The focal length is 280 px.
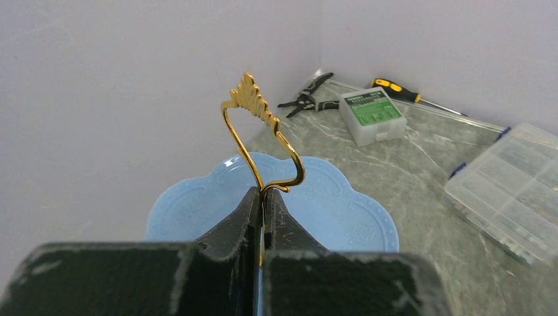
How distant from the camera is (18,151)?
0.809ft

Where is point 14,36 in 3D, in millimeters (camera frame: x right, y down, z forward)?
(-204, -95, 218)

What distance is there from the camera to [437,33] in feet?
1.649

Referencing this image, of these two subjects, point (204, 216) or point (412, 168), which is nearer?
point (204, 216)

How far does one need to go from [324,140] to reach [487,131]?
0.954 ft

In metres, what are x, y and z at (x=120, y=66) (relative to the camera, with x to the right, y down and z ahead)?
(-0.165, -0.097, 0.294)

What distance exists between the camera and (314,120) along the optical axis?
56.3cm

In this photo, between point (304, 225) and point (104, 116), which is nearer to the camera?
point (304, 225)

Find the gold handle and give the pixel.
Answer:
(259, 125)

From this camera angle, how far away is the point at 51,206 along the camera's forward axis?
0.935 ft

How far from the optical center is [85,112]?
281 mm

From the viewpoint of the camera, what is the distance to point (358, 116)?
1.631ft

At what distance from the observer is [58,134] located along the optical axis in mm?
269

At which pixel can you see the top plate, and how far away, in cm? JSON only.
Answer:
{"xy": [343, 210], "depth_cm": 18.4}

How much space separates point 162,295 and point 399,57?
639mm

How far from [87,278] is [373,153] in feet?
1.639

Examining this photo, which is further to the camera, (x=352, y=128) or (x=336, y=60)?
(x=336, y=60)

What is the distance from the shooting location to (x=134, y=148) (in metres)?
0.343

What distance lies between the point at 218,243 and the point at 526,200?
1.475 feet
